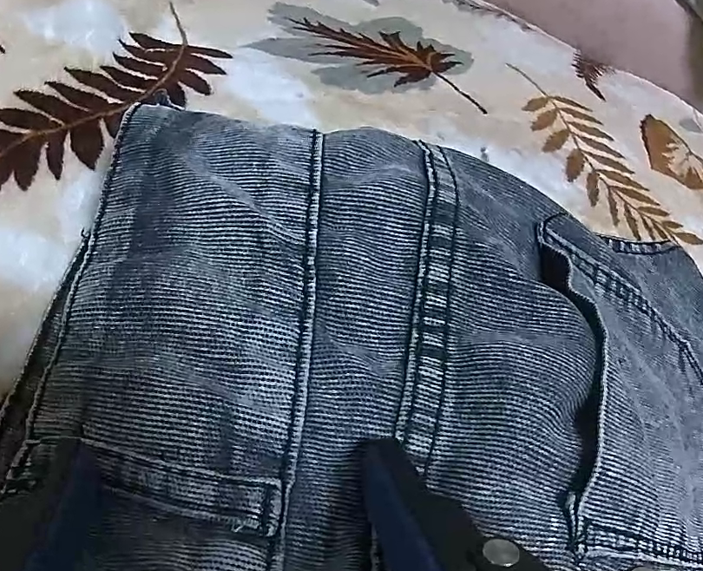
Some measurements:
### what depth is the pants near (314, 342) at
Around 129mm.

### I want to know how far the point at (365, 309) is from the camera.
Around 138mm.

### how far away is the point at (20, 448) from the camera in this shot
Around 99mm.

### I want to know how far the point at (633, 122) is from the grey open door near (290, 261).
Grey open door not visible.

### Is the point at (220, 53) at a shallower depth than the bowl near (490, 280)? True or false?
Not in view.

